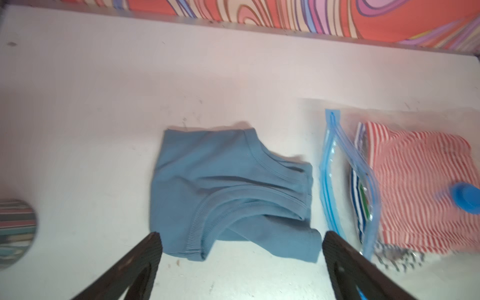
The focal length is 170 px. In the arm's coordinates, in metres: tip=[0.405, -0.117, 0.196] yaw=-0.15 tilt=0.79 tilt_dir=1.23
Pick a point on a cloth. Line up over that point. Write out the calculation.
Cloth: at (229, 192)
Going straight down, the gripper lands at: (220, 219)
Error right in the picture ≈ 0.012 m
Error up in the picture ≈ 0.035 m
Picture right, in the arm's axes = (cos(yaw), sin(yaw)) = (cos(-0.15), sin(-0.15)) = (0.989, -0.149)
Picture up, in the arm's axes = (-sin(yaw), cos(yaw)) = (0.149, 0.989)
Move = error right × picture right + error up × picture up = 0.012 × (0.989, -0.149) + 0.035 × (0.149, 0.989) = (0.017, 0.033) m
Target = tip + move = (0.405, -0.117) + (0.017, 0.033) = (0.422, -0.084) m
Distance to move = √(0.017² + 0.033²) = 0.037 m
Already lined up (within 0.02 m)? 0.037 ≥ 0.02, so no
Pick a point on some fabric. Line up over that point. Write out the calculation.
Fabric: at (420, 161)
Going straight down, the gripper lands at: (220, 219)
Error right in the picture ≈ 0.383 m
Error up in the picture ≈ 0.091 m
Picture right, in the arm's axes = (cos(yaw), sin(yaw)) = (cos(-0.15), sin(-0.15)) = (0.989, -0.149)
Picture up, in the arm's axes = (-sin(yaw), cos(yaw)) = (0.149, 0.989)
Move = error right × picture right + error up × picture up = 0.383 × (0.989, -0.149) + 0.091 × (0.149, 0.989) = (0.392, 0.033) m
Target = tip + move = (0.405, -0.117) + (0.392, 0.033) = (0.797, -0.084) m
Distance to move = √(0.392² + 0.033²) = 0.393 m
Already lined up (within 0.02 m)? 0.393 ≥ 0.02, so no
